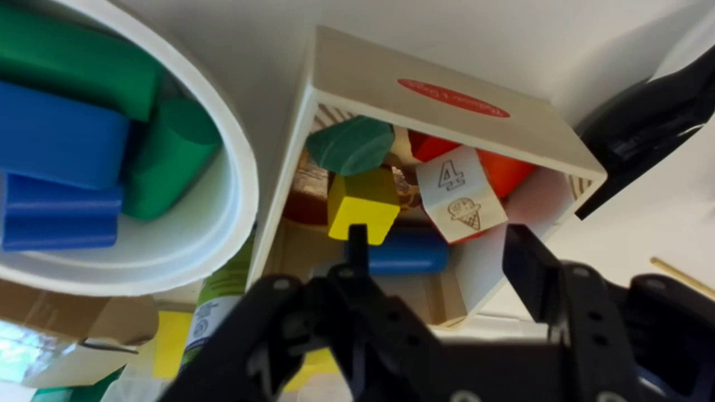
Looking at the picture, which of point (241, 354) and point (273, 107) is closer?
point (241, 354)

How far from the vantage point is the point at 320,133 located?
0.168 metres

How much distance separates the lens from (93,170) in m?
0.154

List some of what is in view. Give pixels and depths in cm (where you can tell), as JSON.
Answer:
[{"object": "green faceted block", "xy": [351, 146], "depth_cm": 17.0}, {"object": "yellow cube", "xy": [363, 214], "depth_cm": 19.4}, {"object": "blue cylinder", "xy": [411, 251], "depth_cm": 23.4}, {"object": "white bowl", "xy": [239, 185]}, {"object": "small cream box", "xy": [357, 72], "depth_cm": 15.4}]

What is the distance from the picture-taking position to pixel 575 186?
0.569 feet

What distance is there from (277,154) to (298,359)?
0.388ft

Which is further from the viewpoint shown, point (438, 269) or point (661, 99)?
point (438, 269)

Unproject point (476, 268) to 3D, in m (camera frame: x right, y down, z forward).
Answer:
(0.065, 0.037, 0.228)

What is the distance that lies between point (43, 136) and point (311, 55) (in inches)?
3.92

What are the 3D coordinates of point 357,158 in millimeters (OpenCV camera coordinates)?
(-1, -19, 176)

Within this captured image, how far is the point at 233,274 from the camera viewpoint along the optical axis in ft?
0.721

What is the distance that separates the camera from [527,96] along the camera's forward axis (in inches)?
8.16

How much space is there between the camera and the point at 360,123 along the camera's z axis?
0.165 meters

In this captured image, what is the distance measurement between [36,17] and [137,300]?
146 millimetres

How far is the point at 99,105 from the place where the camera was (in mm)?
155

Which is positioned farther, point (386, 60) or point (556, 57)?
point (556, 57)

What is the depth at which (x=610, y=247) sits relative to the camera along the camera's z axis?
29.7 centimetres

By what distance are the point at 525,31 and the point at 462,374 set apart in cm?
16.6
